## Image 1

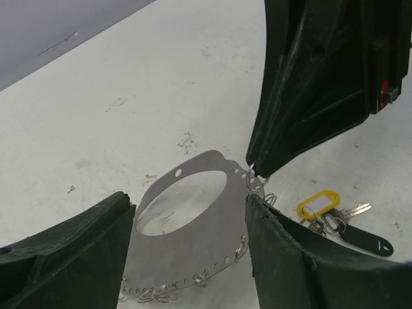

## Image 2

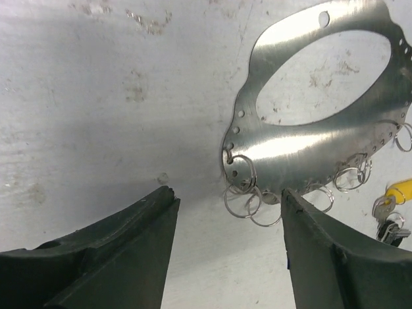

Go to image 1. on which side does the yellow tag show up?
right
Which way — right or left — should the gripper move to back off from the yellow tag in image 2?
left
